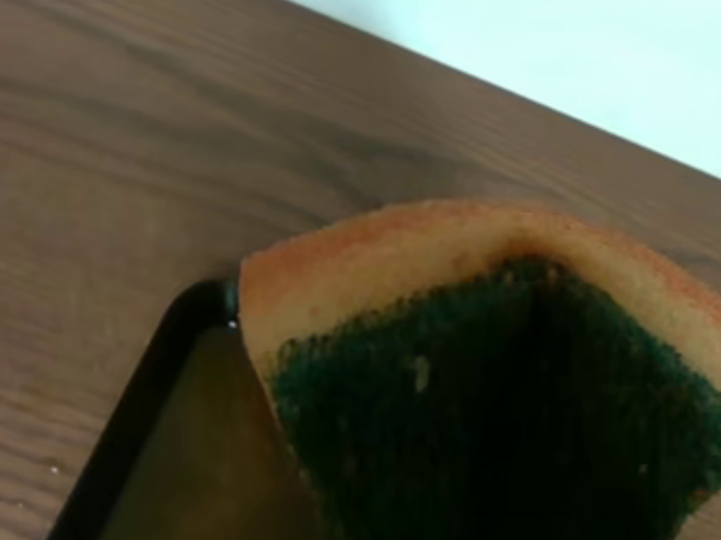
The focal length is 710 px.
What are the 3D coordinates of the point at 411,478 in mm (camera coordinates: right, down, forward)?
(5, 19, 64)

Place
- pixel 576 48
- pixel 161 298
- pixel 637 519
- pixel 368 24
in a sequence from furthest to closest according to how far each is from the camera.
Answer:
pixel 368 24, pixel 576 48, pixel 161 298, pixel 637 519

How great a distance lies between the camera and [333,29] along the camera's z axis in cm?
45.3

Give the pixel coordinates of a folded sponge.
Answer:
(507, 387)

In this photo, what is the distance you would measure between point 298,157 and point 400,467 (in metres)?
0.357

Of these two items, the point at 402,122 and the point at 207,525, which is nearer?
the point at 207,525

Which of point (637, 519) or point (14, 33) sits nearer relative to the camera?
point (637, 519)

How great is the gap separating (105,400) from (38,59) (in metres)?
0.197

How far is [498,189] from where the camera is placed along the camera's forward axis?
41.9 cm

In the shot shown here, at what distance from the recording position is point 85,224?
377 millimetres

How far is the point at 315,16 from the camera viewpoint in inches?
17.96

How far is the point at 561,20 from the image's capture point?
39.1 centimetres

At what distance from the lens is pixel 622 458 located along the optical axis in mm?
61

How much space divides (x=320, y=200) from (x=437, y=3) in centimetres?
13.9

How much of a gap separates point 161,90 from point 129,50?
0.032m

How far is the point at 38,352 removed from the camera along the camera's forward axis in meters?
0.348

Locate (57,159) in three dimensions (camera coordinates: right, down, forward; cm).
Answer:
(-15.2, -5.7, 39.0)

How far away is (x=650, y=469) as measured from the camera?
61 mm
